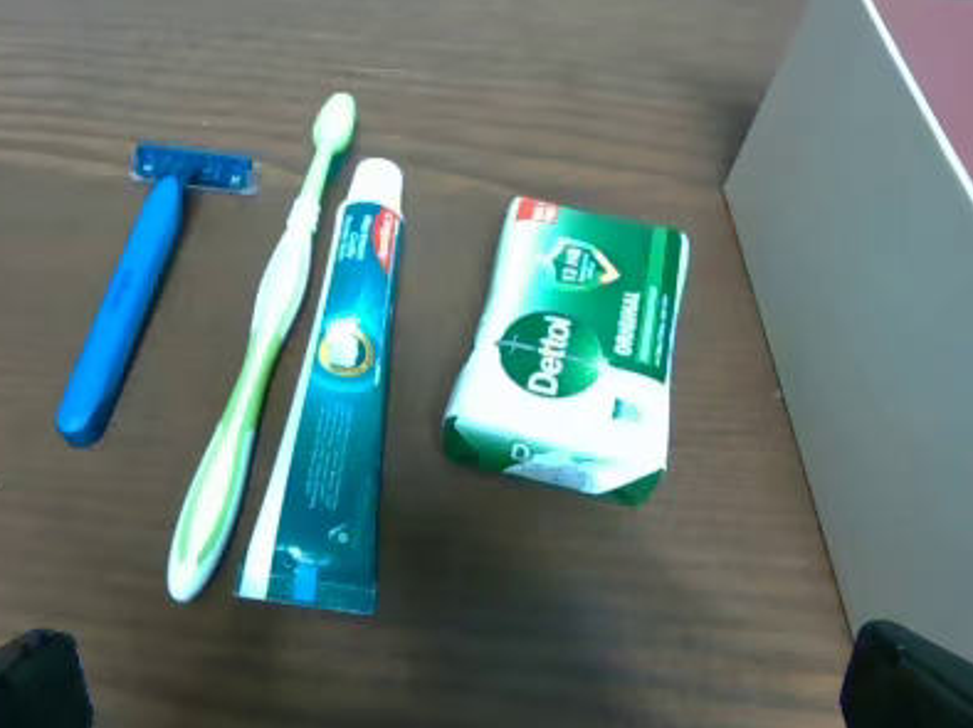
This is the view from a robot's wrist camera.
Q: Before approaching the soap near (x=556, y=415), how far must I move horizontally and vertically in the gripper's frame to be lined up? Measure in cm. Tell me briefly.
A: It's 2.8 centimetres to the right and 2.4 centimetres down.
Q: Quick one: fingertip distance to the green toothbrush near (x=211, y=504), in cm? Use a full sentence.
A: Right now, the green toothbrush near (x=211, y=504) is 12.4 centimetres from the gripper tips.
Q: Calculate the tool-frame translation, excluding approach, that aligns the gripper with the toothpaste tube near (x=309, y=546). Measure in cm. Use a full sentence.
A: It's 3.3 centimetres to the left and 5.1 centimetres down in the gripper's frame.
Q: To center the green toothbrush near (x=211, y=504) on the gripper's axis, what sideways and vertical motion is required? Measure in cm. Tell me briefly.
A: Shift 5.9 centimetres to the left and 4.5 centimetres down.
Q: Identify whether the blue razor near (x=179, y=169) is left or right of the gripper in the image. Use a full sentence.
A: To bring the tool in line with the blue razor near (x=179, y=169), nudge it left.
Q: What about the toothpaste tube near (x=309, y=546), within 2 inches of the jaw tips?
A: no
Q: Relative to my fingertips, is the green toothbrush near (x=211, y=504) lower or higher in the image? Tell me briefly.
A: The green toothbrush near (x=211, y=504) is higher in the image.
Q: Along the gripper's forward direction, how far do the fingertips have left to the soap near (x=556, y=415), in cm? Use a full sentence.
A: Only counting the approach direction, the soap near (x=556, y=415) is forward of the fingertip plane by 10.8 centimetres.
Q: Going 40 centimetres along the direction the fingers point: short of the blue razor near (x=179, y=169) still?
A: no
